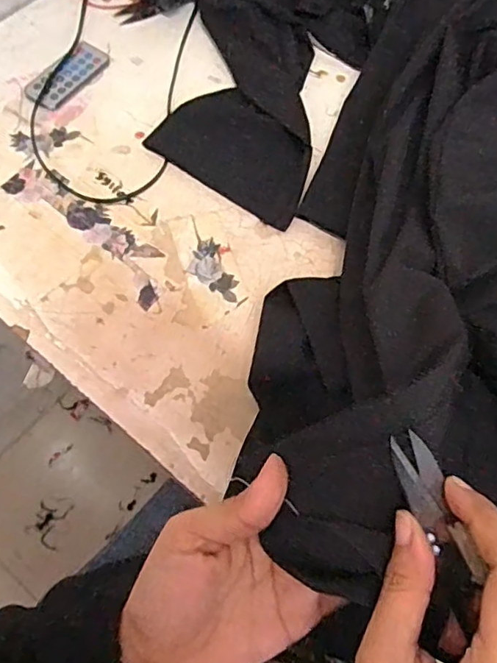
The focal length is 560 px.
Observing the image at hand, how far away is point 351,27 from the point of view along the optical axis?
544 mm

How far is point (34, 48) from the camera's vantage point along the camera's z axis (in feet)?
1.81

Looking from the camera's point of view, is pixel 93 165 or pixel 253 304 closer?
pixel 253 304

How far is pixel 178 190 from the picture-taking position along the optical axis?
50.0 centimetres

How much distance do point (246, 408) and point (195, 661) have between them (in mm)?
192

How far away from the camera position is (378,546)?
0.24m

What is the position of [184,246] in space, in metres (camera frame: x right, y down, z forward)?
(-0.055, -0.073, 0.478)

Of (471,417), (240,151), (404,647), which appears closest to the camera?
(404,647)

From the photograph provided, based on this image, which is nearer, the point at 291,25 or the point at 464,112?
the point at 464,112

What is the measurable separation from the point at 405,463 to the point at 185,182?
35.2 cm

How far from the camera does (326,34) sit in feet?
1.78

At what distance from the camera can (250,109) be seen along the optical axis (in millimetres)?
529

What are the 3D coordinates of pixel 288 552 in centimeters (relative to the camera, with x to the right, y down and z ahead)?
(1.8, 9.7, 24.7)

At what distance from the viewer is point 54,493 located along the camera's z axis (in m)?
1.13

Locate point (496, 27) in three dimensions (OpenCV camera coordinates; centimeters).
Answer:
(19.1, -23.4, 42.5)

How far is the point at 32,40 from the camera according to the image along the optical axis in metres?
0.56

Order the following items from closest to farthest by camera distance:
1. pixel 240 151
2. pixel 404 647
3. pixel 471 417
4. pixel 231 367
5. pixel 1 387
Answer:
pixel 404 647
pixel 471 417
pixel 231 367
pixel 240 151
pixel 1 387

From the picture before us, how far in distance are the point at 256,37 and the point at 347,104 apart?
11.5 centimetres

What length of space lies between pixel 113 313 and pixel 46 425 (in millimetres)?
795

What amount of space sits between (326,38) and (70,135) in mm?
264

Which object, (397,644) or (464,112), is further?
(464,112)

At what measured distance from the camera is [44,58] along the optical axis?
54.6cm

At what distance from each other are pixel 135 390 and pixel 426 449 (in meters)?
0.25
